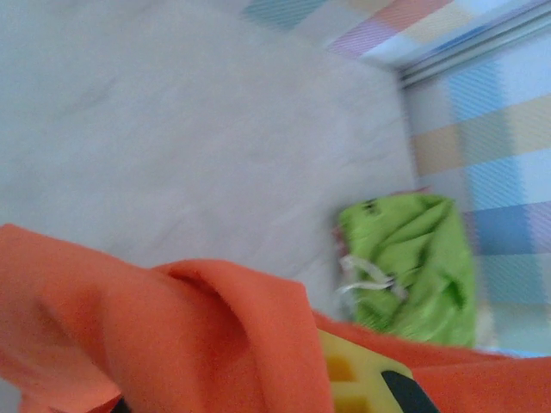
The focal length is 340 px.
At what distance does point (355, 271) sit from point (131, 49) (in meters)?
0.361

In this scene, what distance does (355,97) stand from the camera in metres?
0.571

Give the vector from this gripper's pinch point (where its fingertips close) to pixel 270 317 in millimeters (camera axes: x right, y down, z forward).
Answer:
(-1, -9, -11)

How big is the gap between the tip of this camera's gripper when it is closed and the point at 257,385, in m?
0.033

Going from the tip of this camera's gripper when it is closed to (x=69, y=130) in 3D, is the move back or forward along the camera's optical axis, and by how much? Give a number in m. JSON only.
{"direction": "forward", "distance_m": 0.183}

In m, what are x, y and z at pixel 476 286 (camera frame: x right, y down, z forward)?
(0.402, 0.155, 0.654)

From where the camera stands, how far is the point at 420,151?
713 millimetres

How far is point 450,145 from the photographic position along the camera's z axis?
0.669 metres

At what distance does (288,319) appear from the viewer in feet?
0.270

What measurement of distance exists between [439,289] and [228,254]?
306 mm

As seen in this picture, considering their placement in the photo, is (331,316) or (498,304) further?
(498,304)

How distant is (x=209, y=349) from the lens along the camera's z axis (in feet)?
0.237

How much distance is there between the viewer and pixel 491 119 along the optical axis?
2.016 feet

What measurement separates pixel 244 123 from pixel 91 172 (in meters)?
0.183

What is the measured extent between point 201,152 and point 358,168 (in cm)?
28.8

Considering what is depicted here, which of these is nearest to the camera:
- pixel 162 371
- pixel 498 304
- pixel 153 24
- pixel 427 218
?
pixel 162 371

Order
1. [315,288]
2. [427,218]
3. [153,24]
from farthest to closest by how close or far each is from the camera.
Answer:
[427,218], [315,288], [153,24]

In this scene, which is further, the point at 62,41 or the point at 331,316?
the point at 331,316

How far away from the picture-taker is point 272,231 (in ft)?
1.328

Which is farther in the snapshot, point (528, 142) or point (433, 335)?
point (528, 142)

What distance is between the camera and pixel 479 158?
63.4 centimetres

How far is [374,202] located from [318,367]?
17.21 inches

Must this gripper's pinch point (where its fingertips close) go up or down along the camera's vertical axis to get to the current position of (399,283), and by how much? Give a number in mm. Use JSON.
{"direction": "down", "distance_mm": 65}

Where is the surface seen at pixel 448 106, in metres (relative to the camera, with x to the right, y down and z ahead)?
(0.354, -0.201, 0.665)

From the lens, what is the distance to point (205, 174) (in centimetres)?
35.5

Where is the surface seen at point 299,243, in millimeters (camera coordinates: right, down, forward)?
(37, 46, 432)

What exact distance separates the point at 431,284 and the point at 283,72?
13.87 inches
